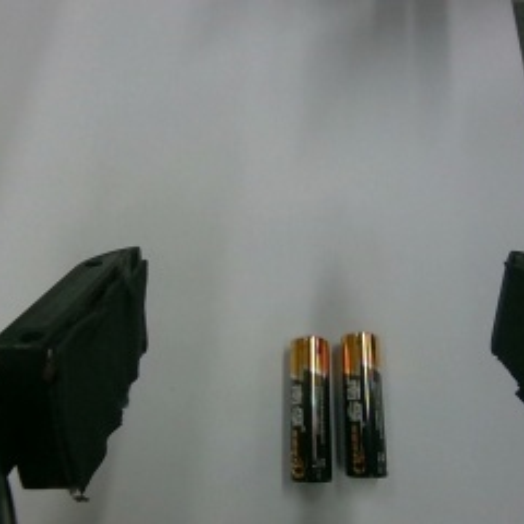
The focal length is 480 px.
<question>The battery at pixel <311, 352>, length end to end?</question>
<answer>0.049 meters</answer>
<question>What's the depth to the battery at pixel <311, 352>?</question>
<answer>0.173 meters</answer>
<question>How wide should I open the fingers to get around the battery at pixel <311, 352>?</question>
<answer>0.013 meters</answer>
